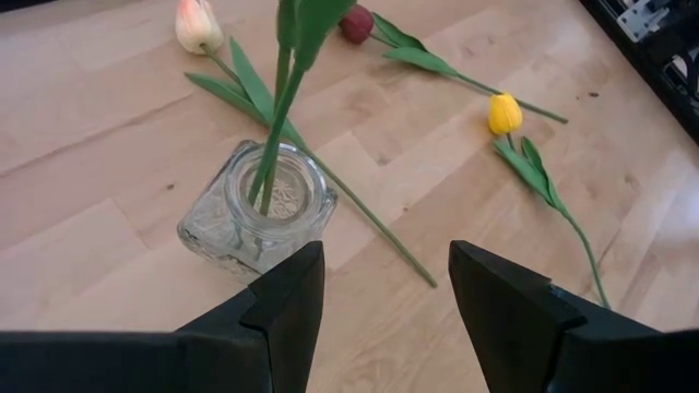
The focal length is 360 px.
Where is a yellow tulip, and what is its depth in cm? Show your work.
Pixel: (502, 112)
Edge pixels: (505, 93), (505, 133)
Size in the image = 133 - 93 = 40 px
True size: about 4.4 cm
Distance = focal length * true size / size in the image = 360 * 4.4 / 40 = 39.6 cm
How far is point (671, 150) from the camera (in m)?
0.548
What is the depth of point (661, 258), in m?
0.455
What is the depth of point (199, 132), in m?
0.284
